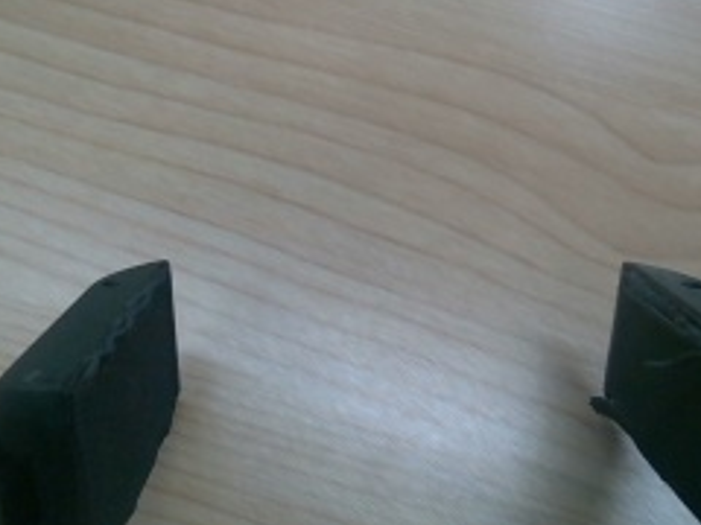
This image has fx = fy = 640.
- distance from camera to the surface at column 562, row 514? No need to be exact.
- 10 centimeters
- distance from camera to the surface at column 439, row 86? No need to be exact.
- 14 centimeters
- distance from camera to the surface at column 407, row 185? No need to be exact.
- 13 centimeters
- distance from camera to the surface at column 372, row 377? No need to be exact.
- 11 centimeters
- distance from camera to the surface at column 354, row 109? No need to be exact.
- 14 centimeters
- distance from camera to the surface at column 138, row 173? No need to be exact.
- 13 centimeters
